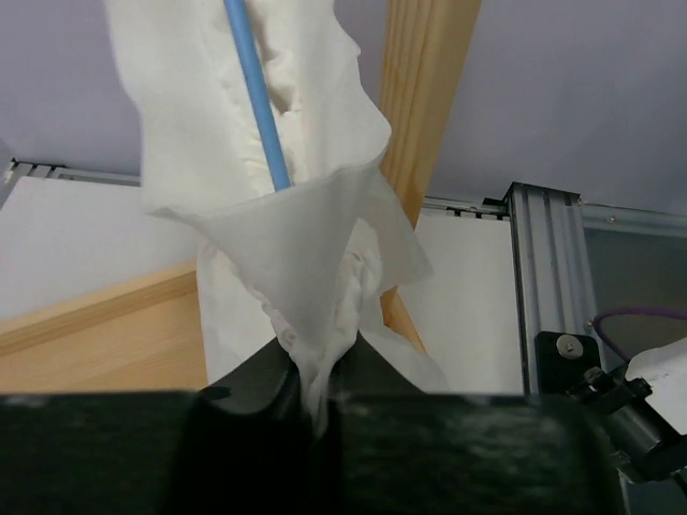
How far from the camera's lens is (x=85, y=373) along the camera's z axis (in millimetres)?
468

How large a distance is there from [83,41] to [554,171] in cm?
57.8

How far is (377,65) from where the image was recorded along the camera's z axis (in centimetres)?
44.3

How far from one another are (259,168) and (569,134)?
0.467m

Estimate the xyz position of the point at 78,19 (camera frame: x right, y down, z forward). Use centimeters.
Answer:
(-26.7, -24.6, 42.4)

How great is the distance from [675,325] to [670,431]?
0.261 m

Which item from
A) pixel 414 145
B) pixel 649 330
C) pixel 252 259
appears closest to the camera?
pixel 252 259

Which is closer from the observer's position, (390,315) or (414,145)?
(414,145)

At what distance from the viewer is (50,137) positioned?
588 millimetres

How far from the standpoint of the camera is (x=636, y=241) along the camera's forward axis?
21.93 inches

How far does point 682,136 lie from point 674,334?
0.229 m

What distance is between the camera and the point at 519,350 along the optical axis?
48.9 cm

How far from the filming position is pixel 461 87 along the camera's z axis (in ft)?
1.513

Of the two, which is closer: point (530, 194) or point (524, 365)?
point (524, 365)

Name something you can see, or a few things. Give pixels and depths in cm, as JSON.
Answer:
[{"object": "skirt", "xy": [290, 247], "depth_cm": 9.1}]

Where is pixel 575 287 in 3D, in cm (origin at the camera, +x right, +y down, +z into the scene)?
(29.3, 3.1, 52.4)

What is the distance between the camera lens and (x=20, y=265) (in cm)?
53.6

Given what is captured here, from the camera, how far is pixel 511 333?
49.8 cm
